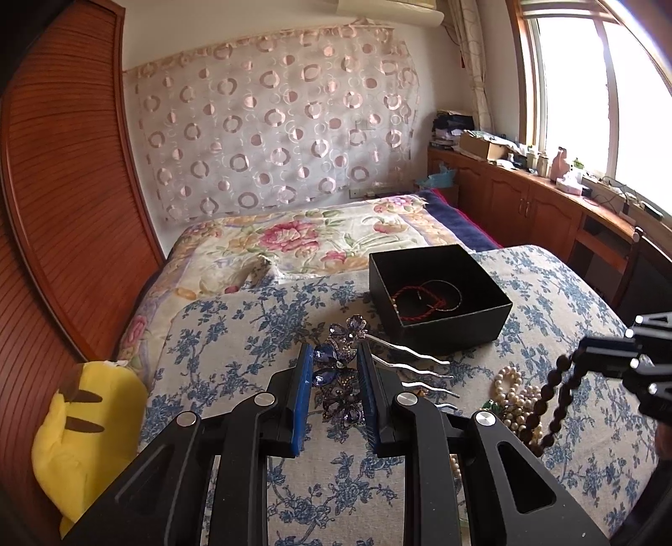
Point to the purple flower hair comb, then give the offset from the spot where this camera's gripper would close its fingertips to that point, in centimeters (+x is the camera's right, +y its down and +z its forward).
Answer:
(342,378), offset (0.4, 1.1, -1.0)

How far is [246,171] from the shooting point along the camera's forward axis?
1.783m

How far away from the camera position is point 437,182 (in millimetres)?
1692

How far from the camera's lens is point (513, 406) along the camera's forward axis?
0.176m

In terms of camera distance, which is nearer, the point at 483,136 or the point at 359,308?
the point at 359,308

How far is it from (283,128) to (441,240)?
1.453m

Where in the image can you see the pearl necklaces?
(515, 399)

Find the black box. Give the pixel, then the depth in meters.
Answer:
(452, 326), 0.218 meters

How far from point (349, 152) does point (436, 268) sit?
1.882 meters

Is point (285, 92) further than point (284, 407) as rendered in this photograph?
Yes

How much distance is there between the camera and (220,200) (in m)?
1.860

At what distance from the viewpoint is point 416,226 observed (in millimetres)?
1134

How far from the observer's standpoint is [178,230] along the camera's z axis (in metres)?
1.880

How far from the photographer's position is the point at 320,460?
175 mm

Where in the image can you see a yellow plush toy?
[80, 437]

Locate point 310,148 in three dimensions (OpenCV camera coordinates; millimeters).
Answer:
(-197, -1070, 1809)

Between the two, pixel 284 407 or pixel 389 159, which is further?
pixel 389 159

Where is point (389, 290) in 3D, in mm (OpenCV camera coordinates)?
(68, 6, 326)

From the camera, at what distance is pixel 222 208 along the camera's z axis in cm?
190.1

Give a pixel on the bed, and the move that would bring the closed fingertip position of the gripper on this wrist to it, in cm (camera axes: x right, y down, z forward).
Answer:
(235,336), offset (-12.1, 2.7, 16.3)

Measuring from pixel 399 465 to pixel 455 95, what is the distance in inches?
103.14

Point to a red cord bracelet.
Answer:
(420, 300)

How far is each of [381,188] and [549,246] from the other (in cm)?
142.6
